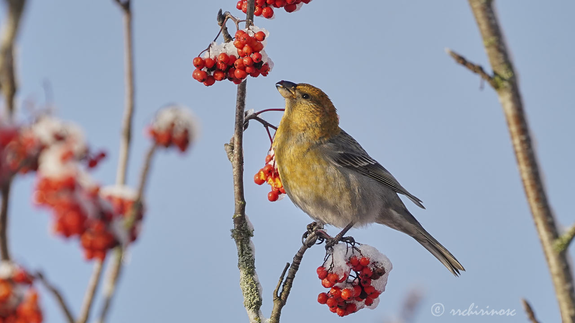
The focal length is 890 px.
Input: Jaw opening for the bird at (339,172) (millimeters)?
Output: Looks like 80 millimetres.
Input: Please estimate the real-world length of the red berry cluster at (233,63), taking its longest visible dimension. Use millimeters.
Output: close to 54 millimetres
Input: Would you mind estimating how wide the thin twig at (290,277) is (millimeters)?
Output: 8 millimetres, roughly.
